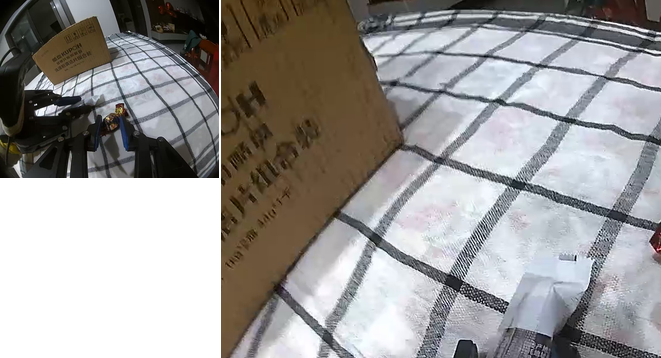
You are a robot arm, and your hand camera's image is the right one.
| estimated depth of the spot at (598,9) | 45.1 centimeters |
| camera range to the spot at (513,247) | 15.3 centimeters |
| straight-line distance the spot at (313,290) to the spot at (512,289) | 10.4 centimeters |
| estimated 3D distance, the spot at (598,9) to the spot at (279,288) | 52.2 centimeters |
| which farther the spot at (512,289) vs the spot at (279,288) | The spot at (279,288) |
